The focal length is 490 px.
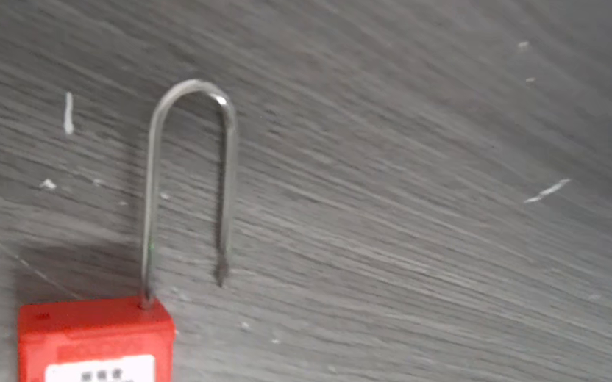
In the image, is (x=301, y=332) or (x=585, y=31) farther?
(x=585, y=31)

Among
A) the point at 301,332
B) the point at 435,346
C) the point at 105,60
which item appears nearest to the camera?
the point at 105,60

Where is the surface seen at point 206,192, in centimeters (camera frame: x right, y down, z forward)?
(-3.0, 0.0, 14.3)

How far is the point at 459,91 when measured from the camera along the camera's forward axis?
19.1 centimetres

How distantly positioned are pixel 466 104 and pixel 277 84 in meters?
0.08

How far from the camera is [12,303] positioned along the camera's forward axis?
117mm

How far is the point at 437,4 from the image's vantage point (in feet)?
0.59

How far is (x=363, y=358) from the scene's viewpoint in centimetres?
18.7

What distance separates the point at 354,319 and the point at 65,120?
4.60 inches

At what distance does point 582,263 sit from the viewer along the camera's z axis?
24.6cm

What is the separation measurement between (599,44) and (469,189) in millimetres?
79

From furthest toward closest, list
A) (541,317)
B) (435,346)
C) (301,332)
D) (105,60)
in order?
(541,317)
(435,346)
(301,332)
(105,60)

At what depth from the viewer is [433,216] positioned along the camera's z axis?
194 mm

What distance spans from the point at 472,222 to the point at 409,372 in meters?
0.06

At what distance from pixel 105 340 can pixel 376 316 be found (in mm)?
105

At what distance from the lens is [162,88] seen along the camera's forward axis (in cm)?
13.1

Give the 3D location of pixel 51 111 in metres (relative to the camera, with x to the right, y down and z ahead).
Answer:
(-0.065, -0.019, 0.116)

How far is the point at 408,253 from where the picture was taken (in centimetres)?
19.1

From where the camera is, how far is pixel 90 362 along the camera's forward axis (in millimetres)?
109

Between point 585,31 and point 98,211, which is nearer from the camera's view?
point 98,211

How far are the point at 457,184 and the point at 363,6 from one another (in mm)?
72

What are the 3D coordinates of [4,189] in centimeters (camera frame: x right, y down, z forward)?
(-7.7, -0.1, 11.2)
